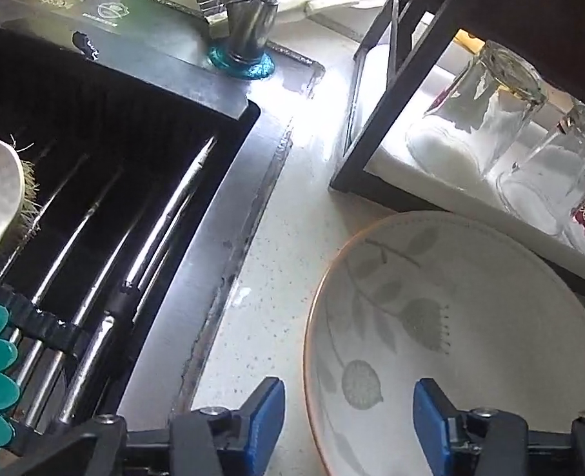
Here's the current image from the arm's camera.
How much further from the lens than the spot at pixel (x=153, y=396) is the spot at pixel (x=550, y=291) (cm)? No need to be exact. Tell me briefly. About 6 centimeters further away.
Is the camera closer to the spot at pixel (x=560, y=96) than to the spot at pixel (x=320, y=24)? yep
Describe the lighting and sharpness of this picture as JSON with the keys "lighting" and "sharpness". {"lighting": "bright on the counter, dark inside the sink", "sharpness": "slightly soft"}
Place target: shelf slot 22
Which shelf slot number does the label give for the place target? The label gives shelf slot 22.
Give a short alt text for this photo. Robot gripper at a kitchen sink
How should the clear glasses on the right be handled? Grip them gently and avoid knocking them together, since glass can crack or break.
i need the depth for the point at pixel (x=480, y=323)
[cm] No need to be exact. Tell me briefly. Somewhere near 23 centimeters.
